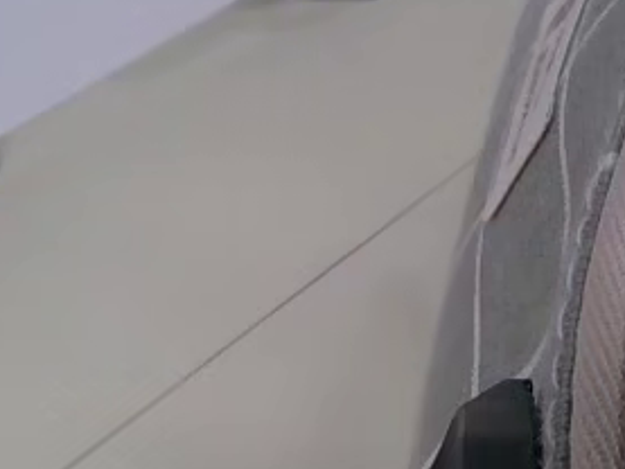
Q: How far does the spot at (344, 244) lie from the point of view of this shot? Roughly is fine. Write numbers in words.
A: Thirty-three centimetres
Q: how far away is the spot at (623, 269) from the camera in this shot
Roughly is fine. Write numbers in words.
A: Seven centimetres
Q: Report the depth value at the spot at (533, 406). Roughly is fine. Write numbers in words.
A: Seven centimetres
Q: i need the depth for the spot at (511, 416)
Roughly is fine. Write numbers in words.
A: Seven centimetres
